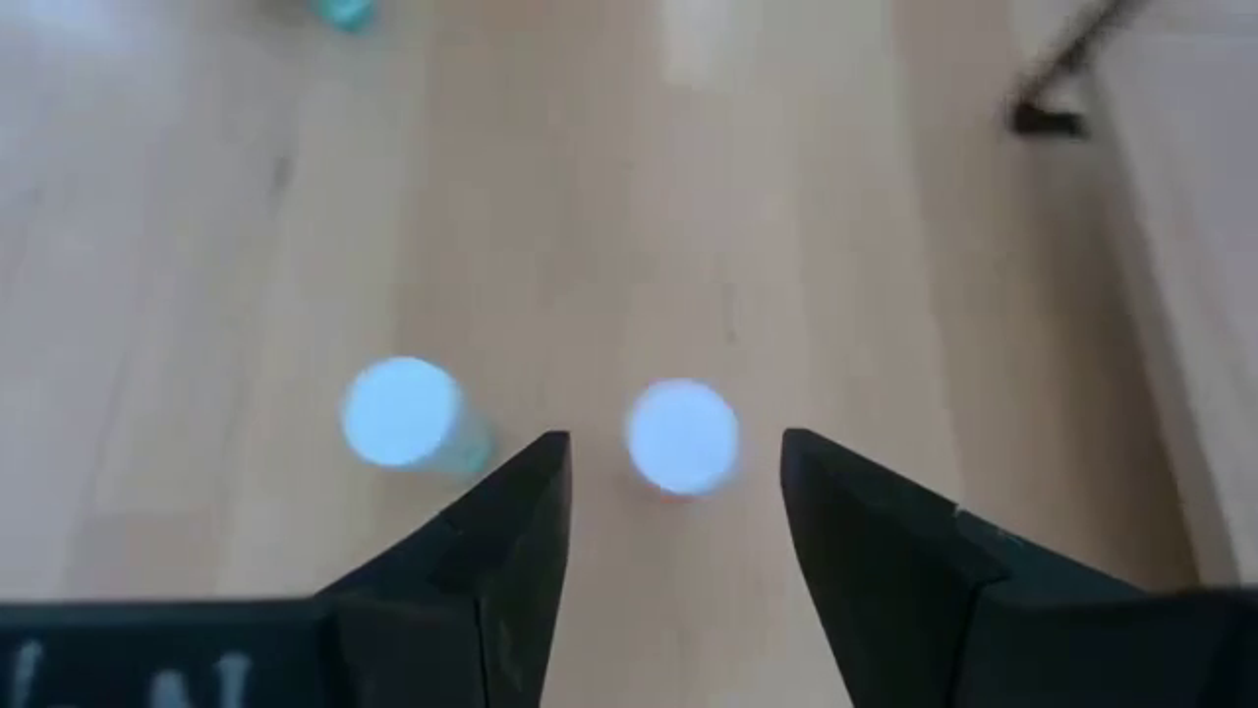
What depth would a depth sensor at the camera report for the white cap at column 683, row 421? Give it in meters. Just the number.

0.148

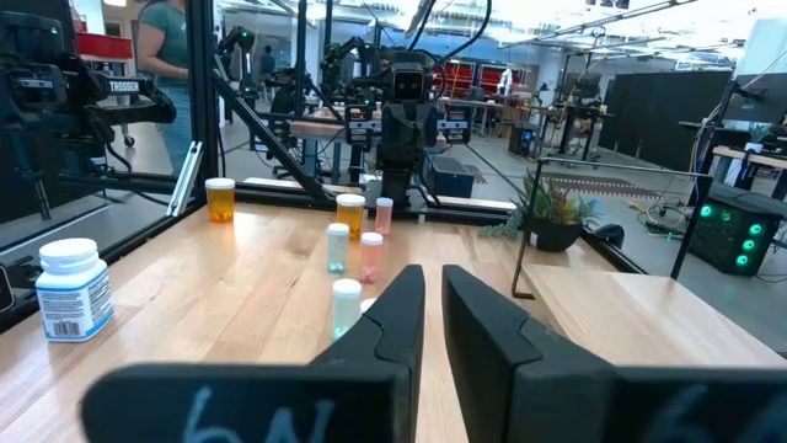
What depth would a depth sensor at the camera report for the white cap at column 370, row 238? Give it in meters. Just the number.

0.497

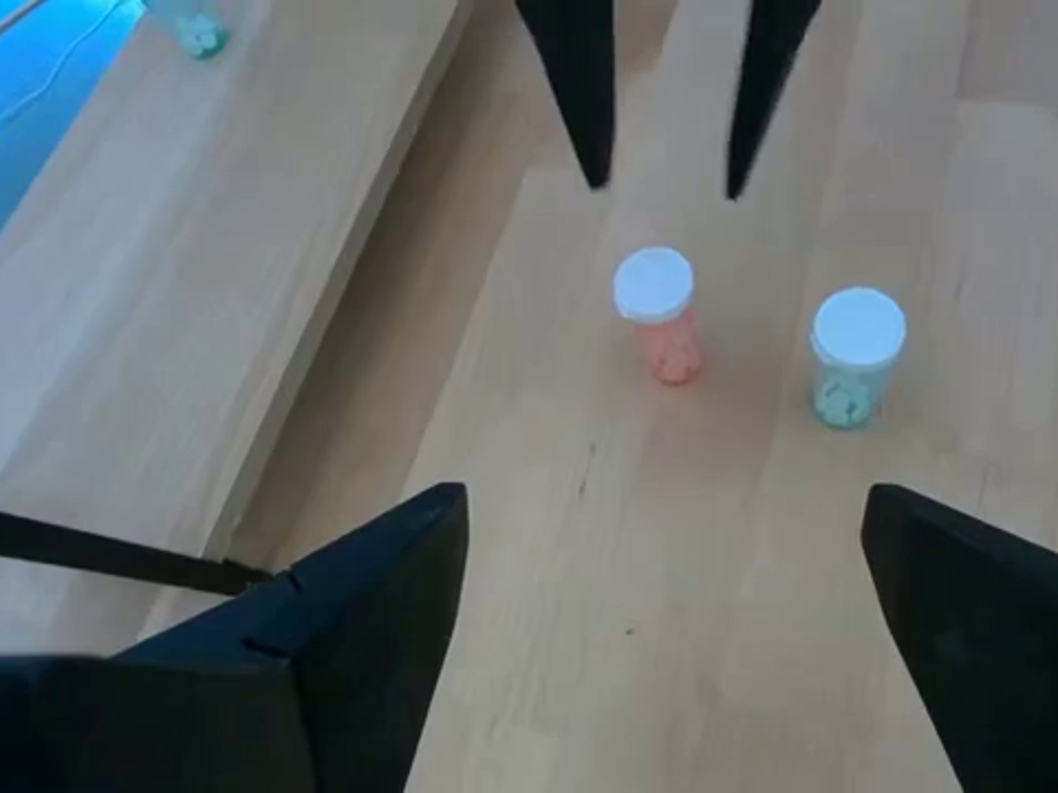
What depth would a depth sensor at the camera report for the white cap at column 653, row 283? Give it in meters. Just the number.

0.237

